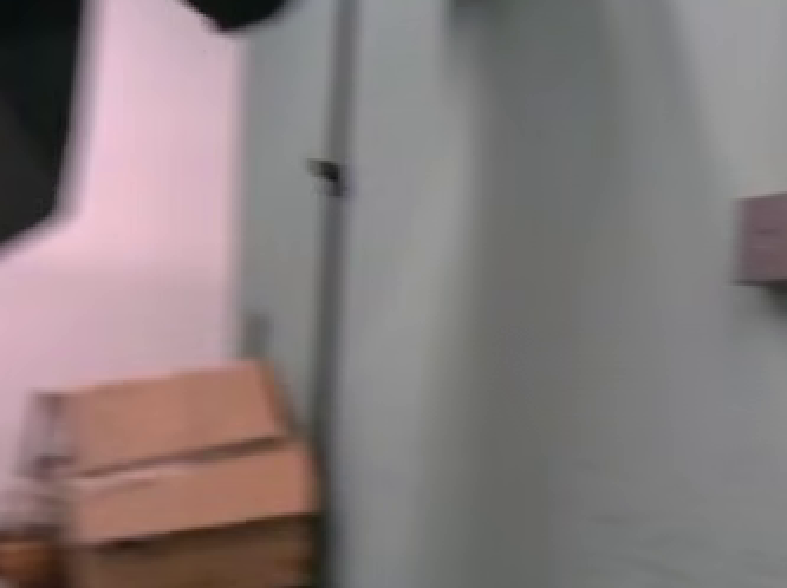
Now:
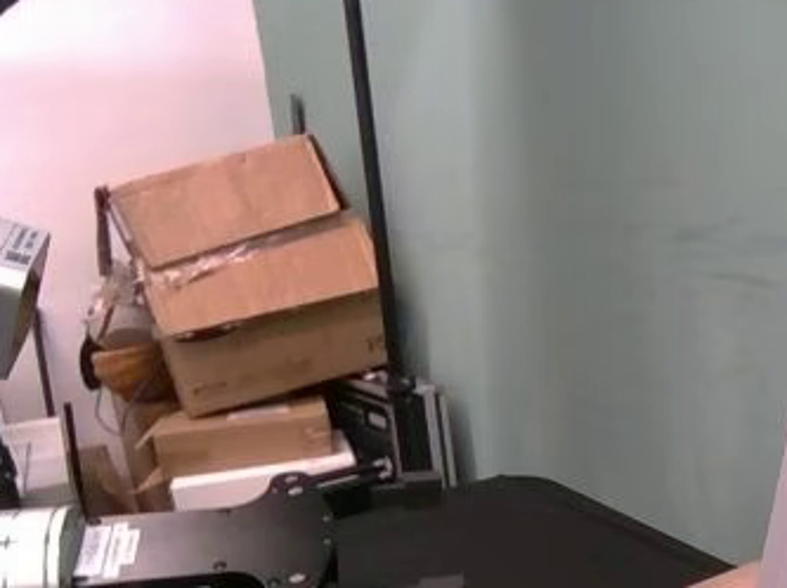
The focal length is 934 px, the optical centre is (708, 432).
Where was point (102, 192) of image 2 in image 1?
[45, 395]
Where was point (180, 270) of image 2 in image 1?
[111, 478]
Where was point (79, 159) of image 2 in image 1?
[27, 348]
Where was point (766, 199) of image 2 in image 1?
[692, 501]
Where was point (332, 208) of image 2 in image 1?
[276, 433]
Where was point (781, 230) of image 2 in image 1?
[702, 531]
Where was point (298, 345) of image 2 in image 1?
[217, 562]
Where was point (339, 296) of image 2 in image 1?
[267, 517]
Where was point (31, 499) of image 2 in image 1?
out of view
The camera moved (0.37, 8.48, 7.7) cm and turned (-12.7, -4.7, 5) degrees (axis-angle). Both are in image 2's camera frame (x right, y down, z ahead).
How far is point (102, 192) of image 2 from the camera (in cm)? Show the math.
Same point in image 1: (45, 395)
Lens distortion: too large to triangulate
Depth ≈ 158.2 cm
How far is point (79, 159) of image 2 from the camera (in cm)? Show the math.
Same point in image 1: (27, 348)
Lens distortion: too large to triangulate
Depth ≈ 221.6 cm
